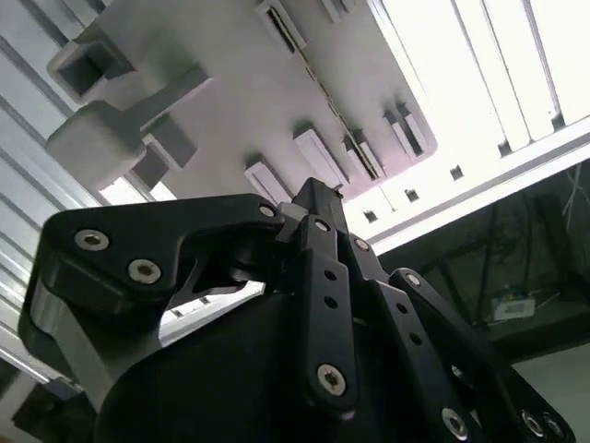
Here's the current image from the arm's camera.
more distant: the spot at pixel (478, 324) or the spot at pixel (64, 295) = The spot at pixel (478, 324)
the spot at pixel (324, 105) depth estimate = 27.1 cm
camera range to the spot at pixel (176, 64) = 26.1 cm
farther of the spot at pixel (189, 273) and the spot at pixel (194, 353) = The spot at pixel (189, 273)
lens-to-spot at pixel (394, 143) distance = 28.3 cm
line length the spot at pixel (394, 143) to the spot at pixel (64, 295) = 25.6 cm
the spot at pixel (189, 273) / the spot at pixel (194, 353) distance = 3.5 cm
